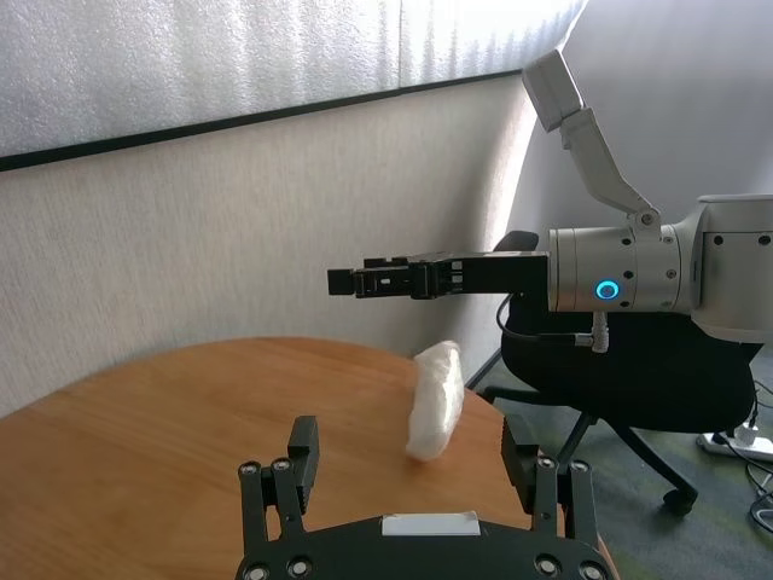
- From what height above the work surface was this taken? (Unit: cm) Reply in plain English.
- The camera is 35.2 centimeters above the work surface.
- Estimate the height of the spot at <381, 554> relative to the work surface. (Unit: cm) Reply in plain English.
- Relative to the work surface, the height of the spot at <381, 554> is 24.8 centimeters.
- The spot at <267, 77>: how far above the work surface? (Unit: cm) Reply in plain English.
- Measured up from the work surface, the spot at <267, 77> is at 28.1 centimeters.
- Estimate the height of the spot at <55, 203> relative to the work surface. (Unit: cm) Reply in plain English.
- Relative to the work surface, the height of the spot at <55, 203> is 19.2 centimeters.
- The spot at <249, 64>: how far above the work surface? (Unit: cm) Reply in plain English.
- Measured up from the work surface, the spot at <249, 64> is at 29.6 centimeters.
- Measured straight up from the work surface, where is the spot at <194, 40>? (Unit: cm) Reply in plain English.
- Measured up from the work surface, the spot at <194, 40> is at 32.5 centimeters.
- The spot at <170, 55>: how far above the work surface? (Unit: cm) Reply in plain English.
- Measured up from the work surface, the spot at <170, 55> is at 31.2 centimeters.
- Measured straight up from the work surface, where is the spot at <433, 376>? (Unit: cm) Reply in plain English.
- Relative to the work surface, the height of the spot at <433, 376> is 5.9 centimeters.
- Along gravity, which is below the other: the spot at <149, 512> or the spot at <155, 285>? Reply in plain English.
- Of the spot at <149, 512> and the spot at <155, 285>, the spot at <149, 512> is lower.
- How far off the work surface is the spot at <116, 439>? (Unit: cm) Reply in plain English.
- Relative to the work surface, the height of the spot at <116, 439> is 0.0 centimeters.
